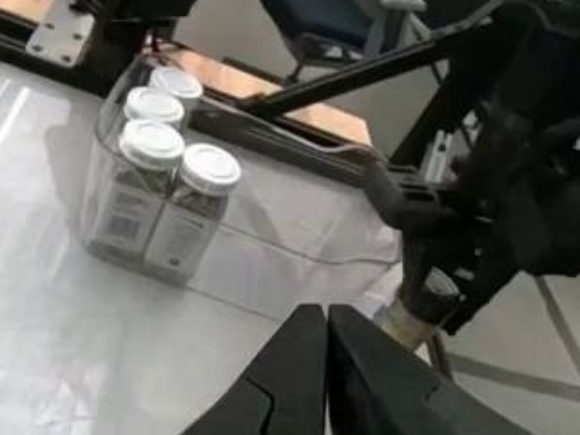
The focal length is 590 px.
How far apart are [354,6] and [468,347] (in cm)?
139.9

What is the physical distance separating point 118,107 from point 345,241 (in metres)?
0.288

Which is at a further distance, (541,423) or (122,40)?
(541,423)

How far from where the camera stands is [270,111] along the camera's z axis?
2.213 feet

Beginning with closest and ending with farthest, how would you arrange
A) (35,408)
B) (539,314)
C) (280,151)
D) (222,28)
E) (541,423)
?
(35,408), (280,151), (541,423), (539,314), (222,28)

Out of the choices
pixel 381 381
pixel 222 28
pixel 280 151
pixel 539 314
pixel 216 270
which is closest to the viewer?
pixel 381 381

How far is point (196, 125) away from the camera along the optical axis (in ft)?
2.073

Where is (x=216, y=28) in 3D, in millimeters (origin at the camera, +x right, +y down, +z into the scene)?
(-329, -844, 2633)

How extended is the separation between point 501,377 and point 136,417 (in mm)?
1768

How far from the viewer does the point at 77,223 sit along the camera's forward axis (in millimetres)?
482

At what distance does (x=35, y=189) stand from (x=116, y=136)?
11.9 centimetres

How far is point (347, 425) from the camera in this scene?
0.277 feet

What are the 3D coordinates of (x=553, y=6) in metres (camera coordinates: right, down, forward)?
(0.150, -0.120, 0.338)

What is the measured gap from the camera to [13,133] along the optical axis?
0.528 metres

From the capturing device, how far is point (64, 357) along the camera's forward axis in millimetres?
391

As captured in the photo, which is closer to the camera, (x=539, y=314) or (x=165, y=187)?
(x=165, y=187)

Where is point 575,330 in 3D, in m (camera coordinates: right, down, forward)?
(1.124, 0.448, 2.322)

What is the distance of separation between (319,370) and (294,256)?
500mm

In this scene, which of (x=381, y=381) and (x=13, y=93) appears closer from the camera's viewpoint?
(x=381, y=381)

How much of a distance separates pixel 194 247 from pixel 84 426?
0.505 feet

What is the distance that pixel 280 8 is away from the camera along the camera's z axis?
6.967ft

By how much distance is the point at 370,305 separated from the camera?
0.575m

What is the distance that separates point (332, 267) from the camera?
591 mm
